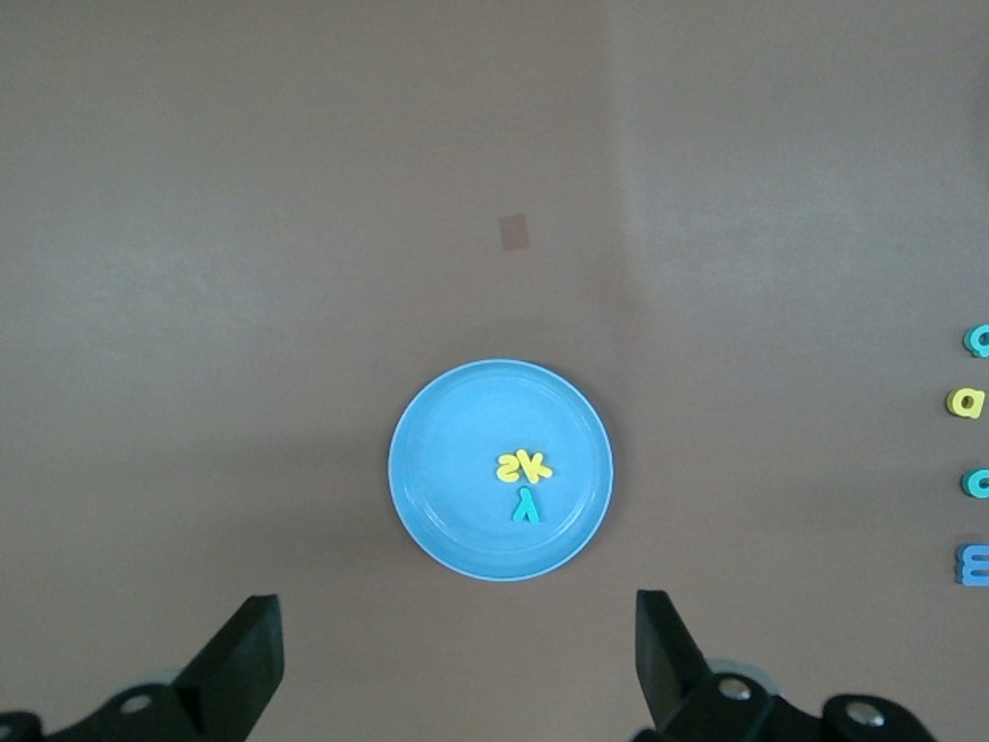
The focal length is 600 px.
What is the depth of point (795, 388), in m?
0.525
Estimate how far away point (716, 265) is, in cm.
52.2
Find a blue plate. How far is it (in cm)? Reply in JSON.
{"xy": [479, 501], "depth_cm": 54.8}
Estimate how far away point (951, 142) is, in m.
0.500
